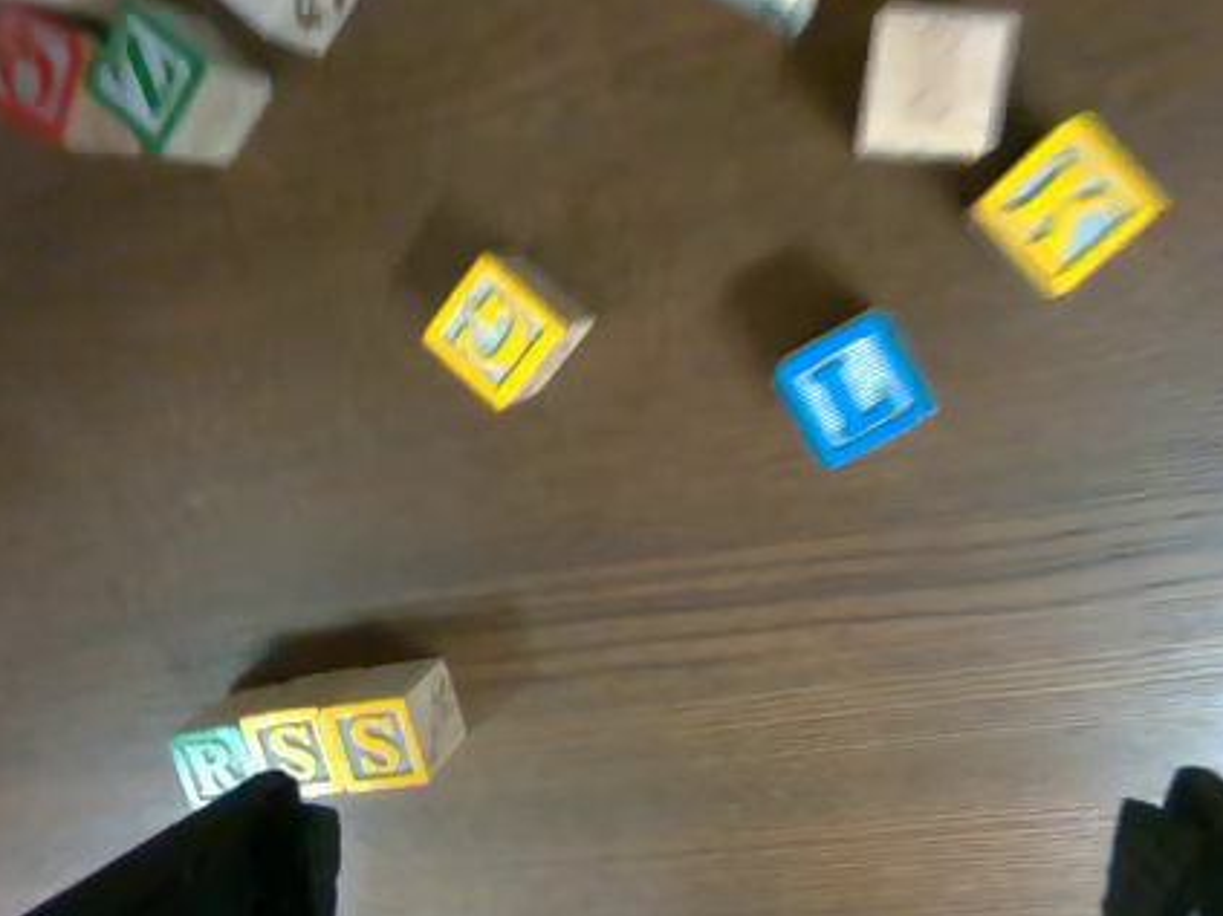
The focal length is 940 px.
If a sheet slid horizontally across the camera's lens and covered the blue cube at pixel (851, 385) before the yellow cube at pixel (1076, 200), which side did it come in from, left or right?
Left
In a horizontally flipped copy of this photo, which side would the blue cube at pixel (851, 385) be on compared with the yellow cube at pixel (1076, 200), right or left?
Right
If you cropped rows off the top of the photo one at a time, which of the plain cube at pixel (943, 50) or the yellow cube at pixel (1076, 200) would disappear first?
The plain cube
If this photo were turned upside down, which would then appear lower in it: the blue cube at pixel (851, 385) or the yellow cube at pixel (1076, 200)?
The yellow cube
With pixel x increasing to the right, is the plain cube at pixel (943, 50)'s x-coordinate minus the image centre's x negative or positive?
Positive
